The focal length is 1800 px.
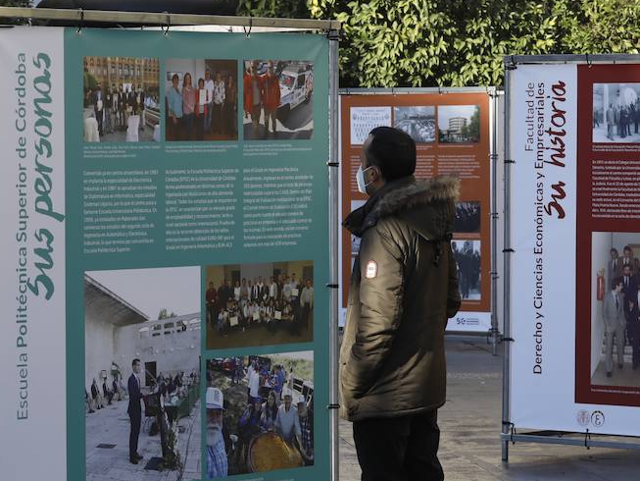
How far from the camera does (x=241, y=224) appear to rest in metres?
7.58

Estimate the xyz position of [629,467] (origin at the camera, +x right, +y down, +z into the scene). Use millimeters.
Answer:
(1886, 1386, 11203)

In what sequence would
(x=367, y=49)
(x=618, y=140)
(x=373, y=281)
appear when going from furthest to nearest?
1. (x=367, y=49)
2. (x=618, y=140)
3. (x=373, y=281)

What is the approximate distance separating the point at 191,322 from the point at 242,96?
976 millimetres

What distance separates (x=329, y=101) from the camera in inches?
312

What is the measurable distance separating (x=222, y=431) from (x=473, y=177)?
10.3 m

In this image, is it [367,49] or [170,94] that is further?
[367,49]

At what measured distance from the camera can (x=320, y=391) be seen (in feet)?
26.0

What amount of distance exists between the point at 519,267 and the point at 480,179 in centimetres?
655

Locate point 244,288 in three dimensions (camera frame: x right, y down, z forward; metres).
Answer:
(-0.32, 0.20, 7.60)

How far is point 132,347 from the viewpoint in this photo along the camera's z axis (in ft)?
23.8

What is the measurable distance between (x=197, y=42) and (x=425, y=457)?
1.92m

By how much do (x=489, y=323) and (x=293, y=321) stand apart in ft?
33.8

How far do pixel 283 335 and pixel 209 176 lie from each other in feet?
2.56

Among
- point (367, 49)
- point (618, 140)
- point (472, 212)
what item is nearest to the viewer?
point (618, 140)

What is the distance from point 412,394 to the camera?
7012 mm

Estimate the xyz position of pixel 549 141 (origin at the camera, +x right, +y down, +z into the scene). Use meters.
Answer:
(1.37, -0.59, 10.92)

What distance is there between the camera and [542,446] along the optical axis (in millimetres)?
12063

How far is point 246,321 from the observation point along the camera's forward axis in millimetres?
7596

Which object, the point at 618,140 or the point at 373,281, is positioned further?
the point at 618,140

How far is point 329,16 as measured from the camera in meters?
21.2

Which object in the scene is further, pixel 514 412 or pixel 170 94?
pixel 514 412

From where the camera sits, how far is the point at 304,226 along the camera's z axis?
7.79 m
